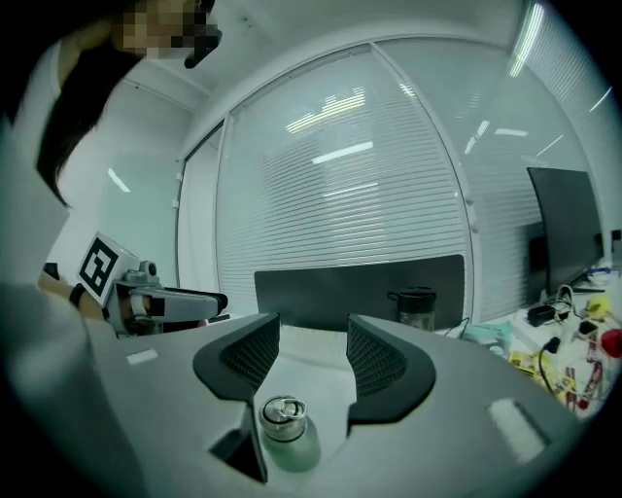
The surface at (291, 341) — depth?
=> 42.3 centimetres
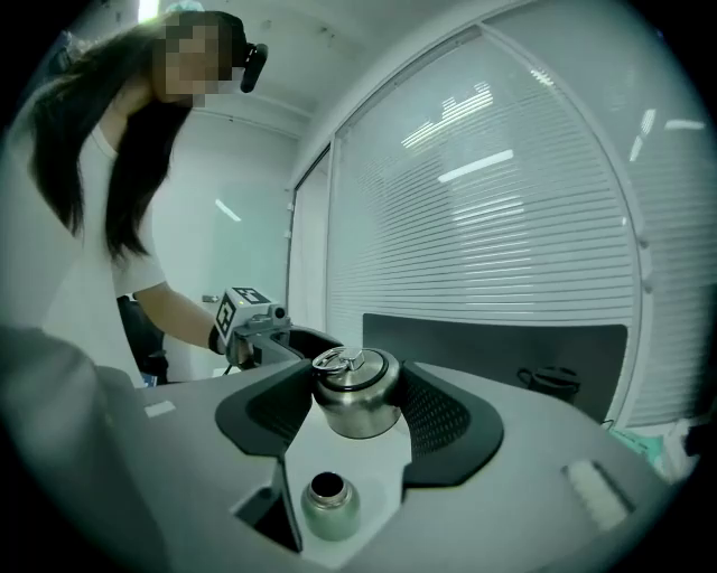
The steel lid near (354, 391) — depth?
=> 7.5 centimetres
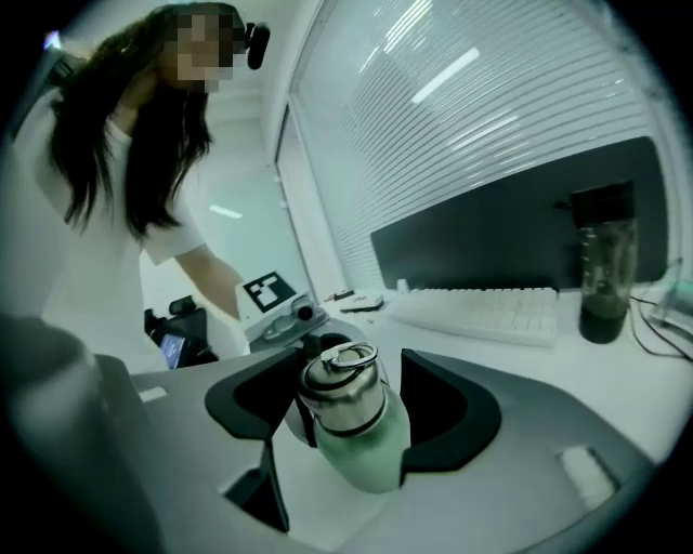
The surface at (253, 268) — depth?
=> 162.1 centimetres
